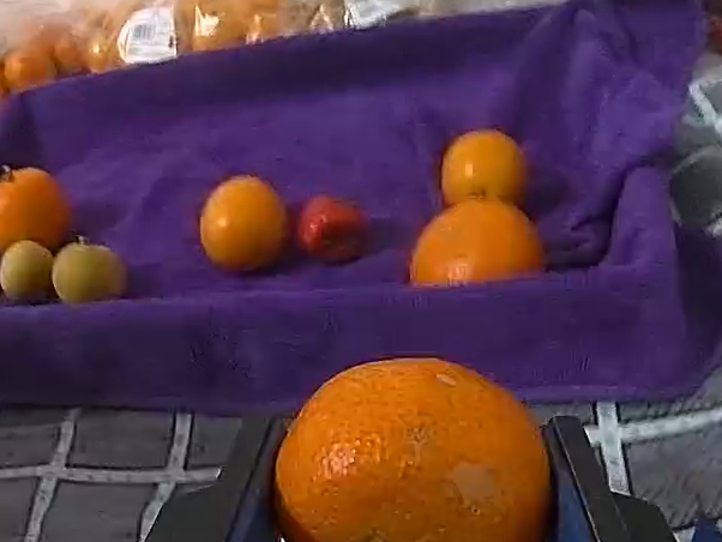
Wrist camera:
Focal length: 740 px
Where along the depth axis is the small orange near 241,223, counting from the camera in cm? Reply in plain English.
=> The depth is 25.7 cm.
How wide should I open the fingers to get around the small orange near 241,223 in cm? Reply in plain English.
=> Maybe 3.3 cm.
